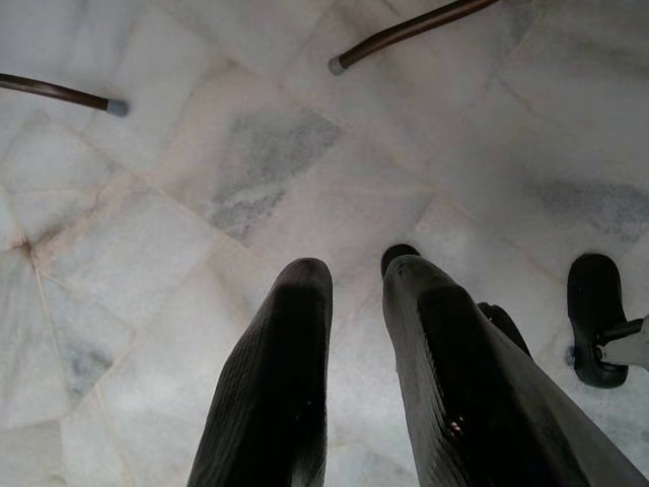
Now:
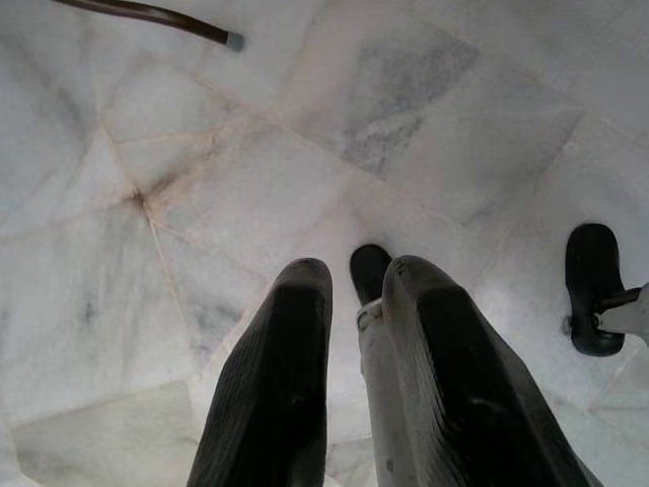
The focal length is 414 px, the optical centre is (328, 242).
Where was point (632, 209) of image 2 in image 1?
[476, 290]
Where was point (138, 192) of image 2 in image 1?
[26, 240]
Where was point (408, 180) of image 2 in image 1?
[269, 247]
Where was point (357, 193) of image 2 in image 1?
[222, 256]
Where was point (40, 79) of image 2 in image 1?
out of view
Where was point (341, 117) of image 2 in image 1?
[211, 184]
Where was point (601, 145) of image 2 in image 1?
[450, 227]
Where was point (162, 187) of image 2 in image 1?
[49, 237]
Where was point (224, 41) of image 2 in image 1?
[105, 109]
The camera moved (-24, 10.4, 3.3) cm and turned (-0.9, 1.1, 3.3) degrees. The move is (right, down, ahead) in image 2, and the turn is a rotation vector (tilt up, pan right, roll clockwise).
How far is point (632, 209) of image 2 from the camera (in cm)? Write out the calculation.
Same point in image 1: (476, 290)
Lens distortion: small
Without the rotation = (476, 290) rotated by (0.9, -1.1, -3.3) degrees = (469, 275)
Parallax in x = 469 - 632 = -163 px
Pixels from centre = 469 - 328 = 141 px
Depth = (focal length * move right - pixels from centre * move ahead) / parallax = (414 * (-24) - 141 * 3.3) / (-163) = (-9936 - 465.3) / (-163) = -10401.3 / (-163) = 63.8 cm
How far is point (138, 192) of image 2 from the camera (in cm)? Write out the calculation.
Same point in image 1: (26, 240)
Lens distortion: small
Without the rotation = (26, 240) rotated by (0.9, -1.1, -3.3) degrees = (14, 251)
Parallax in x = 14 - 138 = -124 px
Pixels from centre = 14 - 328 = -314 px
Depth = (focal length * move right - pixels from centre * move ahead) / parallax = (414 * (-24) - (-314) * 3.3) / (-124) = (-9936 - (-1036.2)) / (-124) = -8899.8 / (-124) = 71.8 cm
